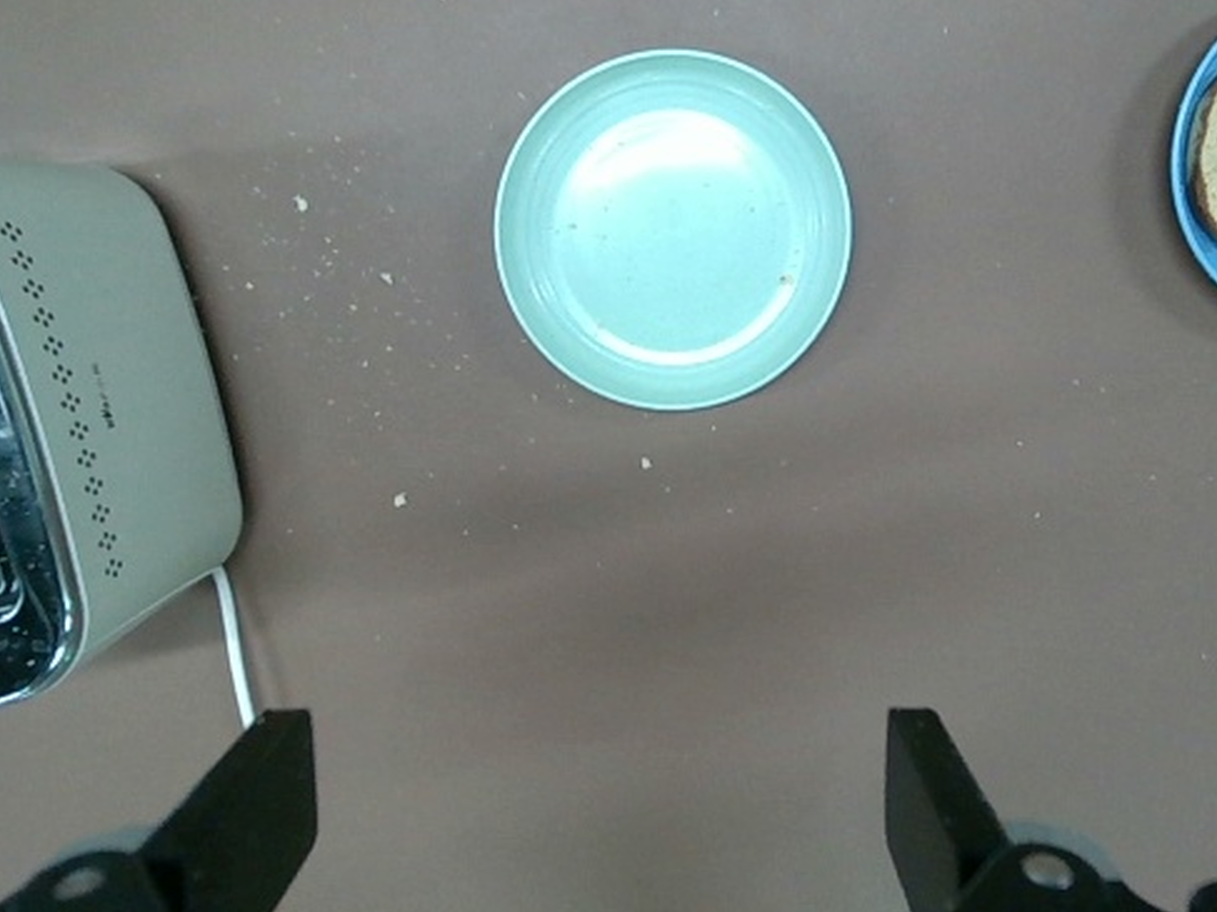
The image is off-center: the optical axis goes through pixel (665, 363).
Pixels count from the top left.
(1) Tell me the coordinates of the toaster in the camera's frame of reference, where the axes are x right, y down, z forward, in mm.
Solution: (-266, 13, 450)
